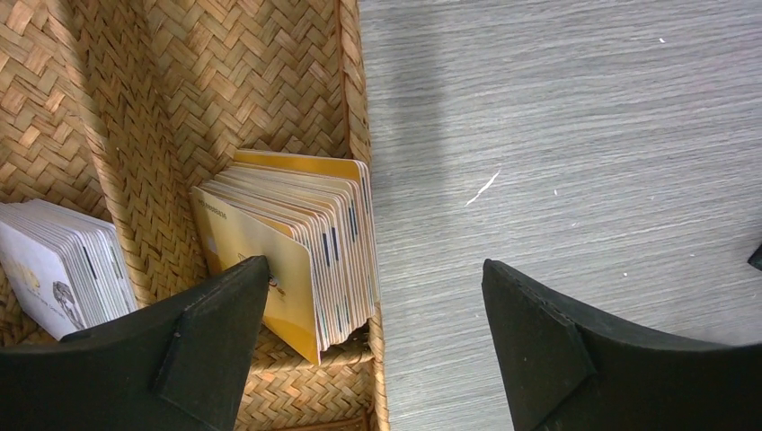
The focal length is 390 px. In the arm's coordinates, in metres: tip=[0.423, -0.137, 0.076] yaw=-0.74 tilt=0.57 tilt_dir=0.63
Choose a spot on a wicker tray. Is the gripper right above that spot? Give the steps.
Wicker tray: pixel (149, 84)
Spot straight below the gripper: (372, 264)
Gap right in the picture: about -0.086 m
Gap up in the picture: about 0.066 m
Picture right, in the arm's axes = (cos(yaw), sin(yaw)) = (cos(-0.74), sin(-0.74)) = (0.738, -0.674)
Picture up, in the arm's axes = (-sin(yaw), cos(yaw)) = (0.674, 0.738)
Move = gap right * picture right + gap up * picture up = -0.086 * (0.738, -0.674) + 0.066 * (0.674, 0.738) = (-0.019, 0.107) m
Goal = tip + move = (0.423, -0.137) + (-0.019, 0.107) = (0.404, -0.030) m
Length of the move = sqrt((-0.019)^2 + 0.107^2) = 0.109 m
Lined up (within 0.02 m)? 0.109 >= 0.02, so no
